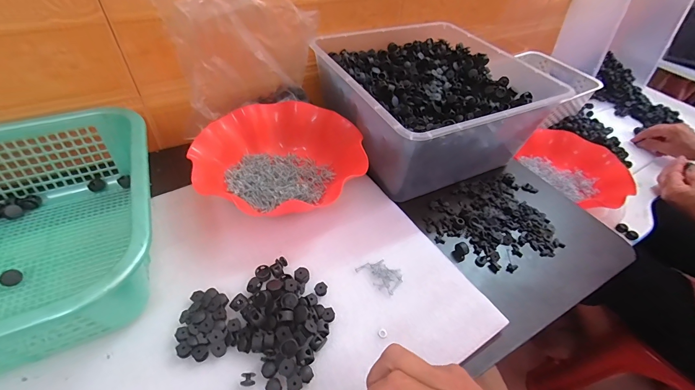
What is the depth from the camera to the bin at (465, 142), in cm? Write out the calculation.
Opposite edges: (321, 94), (574, 94)
Physical span parallel to the image plane ≈ 41.9 cm
Apparent span = 574 − 321 = 253 px
Focal length ≈ 320 px
Distance from the camera = focal length × physical span / apparent span = 320 × 41.9 / 253 = 53.0 cm
